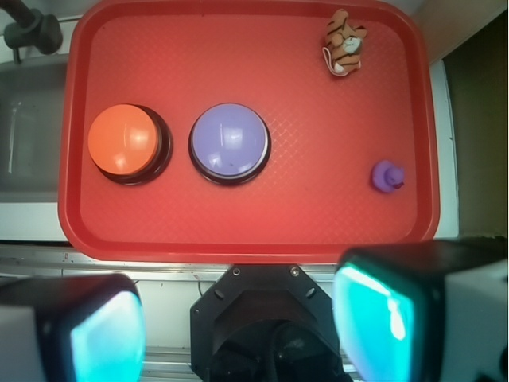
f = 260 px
> If you reflected this image in a mirror held along its side edge, would the reflection show the orange button at (123, 141) to the left or right of the lavender-blue button at (228, 141)?
right
> Measuring each object's horizontal distance from the right edge of the image, which is closer, the orange button at (123, 141) or the lavender-blue button at (228, 141)?
the lavender-blue button
